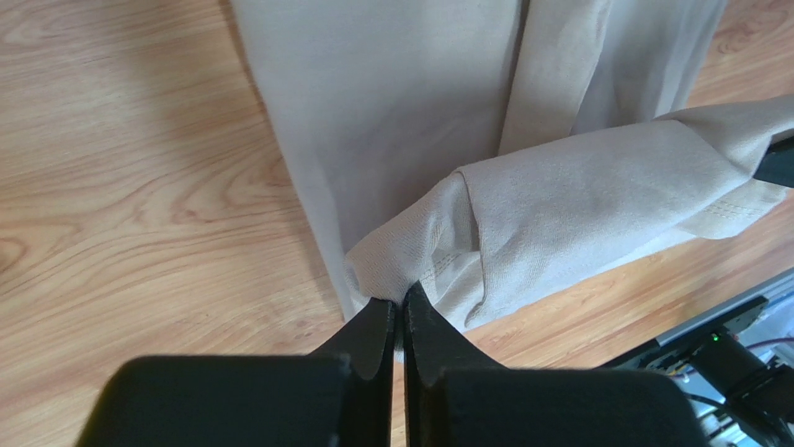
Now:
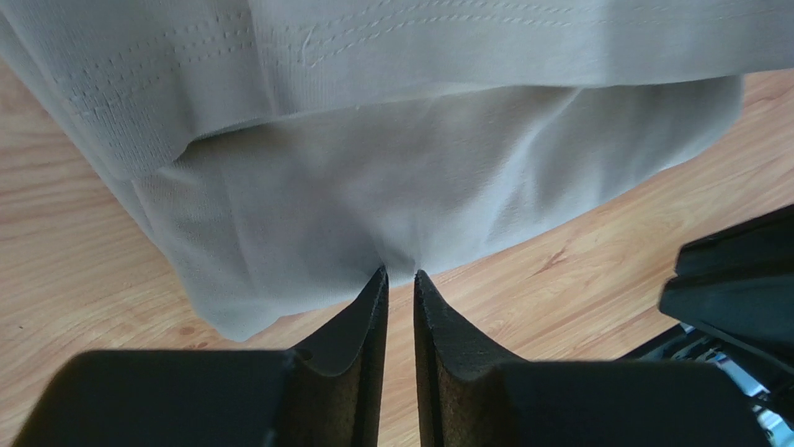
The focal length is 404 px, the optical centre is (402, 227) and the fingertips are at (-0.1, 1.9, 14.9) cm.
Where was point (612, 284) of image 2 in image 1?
[603, 302]
